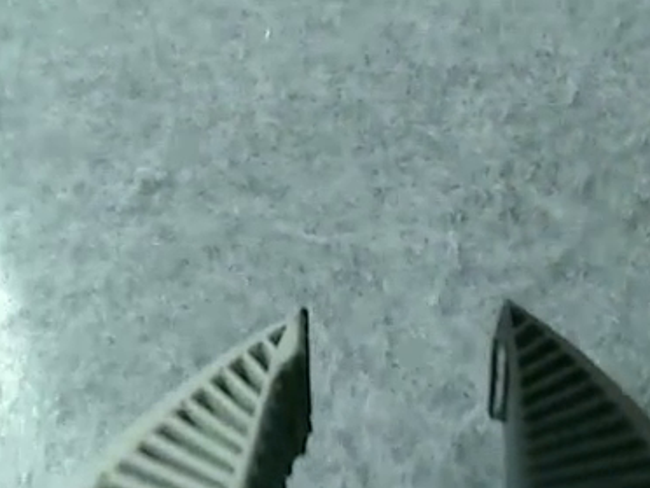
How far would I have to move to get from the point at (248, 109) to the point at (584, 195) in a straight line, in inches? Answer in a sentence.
The point at (584, 195) lies at a distance from the point at (248, 109) of about 4.3 in.
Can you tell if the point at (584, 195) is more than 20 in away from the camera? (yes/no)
no
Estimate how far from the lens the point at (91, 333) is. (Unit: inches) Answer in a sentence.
The point at (91, 333) lies at roughly 8.7 in from the camera.
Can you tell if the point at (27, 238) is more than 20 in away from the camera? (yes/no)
no
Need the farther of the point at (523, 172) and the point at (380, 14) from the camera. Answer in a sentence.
Of the point at (523, 172) and the point at (380, 14), the one farther from the camera is the point at (380, 14).
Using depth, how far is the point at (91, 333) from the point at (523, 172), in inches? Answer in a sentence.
Taking depth into account, the point at (91, 333) and the point at (523, 172) are 5.1 in apart.
